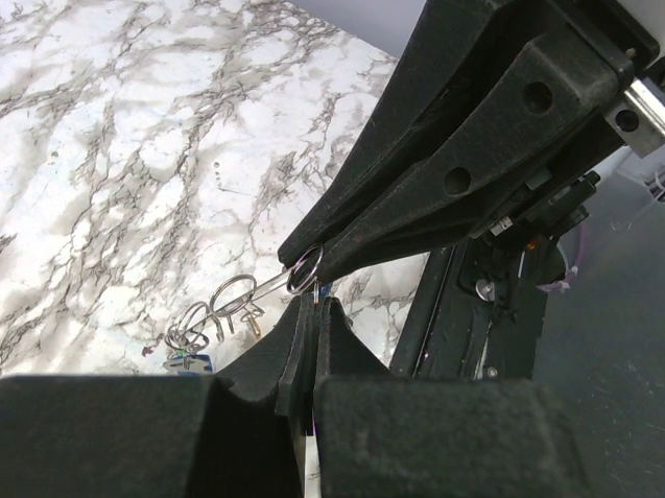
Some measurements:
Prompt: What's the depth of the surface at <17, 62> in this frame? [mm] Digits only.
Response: 486

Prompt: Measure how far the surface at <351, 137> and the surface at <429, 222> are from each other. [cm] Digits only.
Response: 42.9

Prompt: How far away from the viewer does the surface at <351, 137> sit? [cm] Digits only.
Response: 56.1

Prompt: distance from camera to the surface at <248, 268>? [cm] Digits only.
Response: 42.6

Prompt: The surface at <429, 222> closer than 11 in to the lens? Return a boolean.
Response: true

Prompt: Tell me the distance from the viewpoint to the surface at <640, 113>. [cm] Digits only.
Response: 10.0

